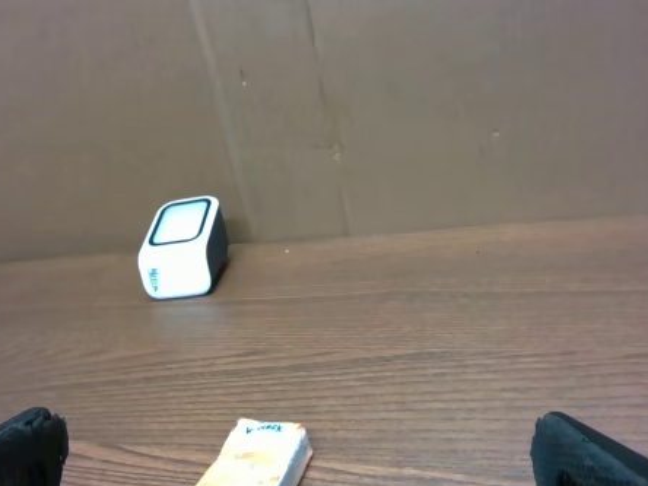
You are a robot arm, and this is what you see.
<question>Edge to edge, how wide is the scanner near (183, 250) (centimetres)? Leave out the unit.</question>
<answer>11.6</answer>
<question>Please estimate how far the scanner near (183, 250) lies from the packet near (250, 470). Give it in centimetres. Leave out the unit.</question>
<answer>32.6</answer>
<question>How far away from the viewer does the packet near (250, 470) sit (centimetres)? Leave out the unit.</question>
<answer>29.1</answer>
